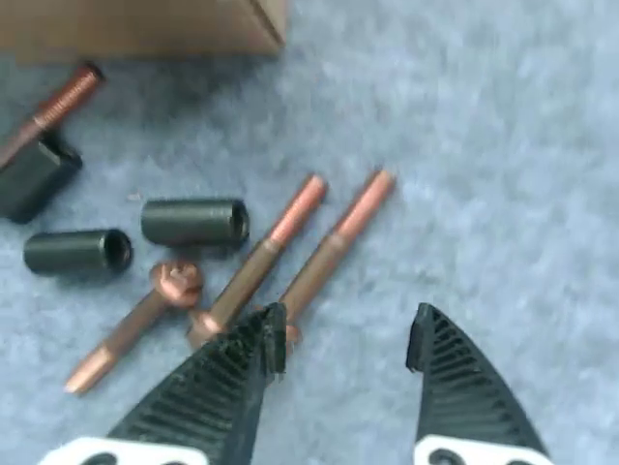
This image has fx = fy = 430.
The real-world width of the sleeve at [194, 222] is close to 1.6 centimetres.
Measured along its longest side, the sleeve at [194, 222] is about 3.7 centimetres.
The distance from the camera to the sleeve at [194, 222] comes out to 14.8 centimetres.
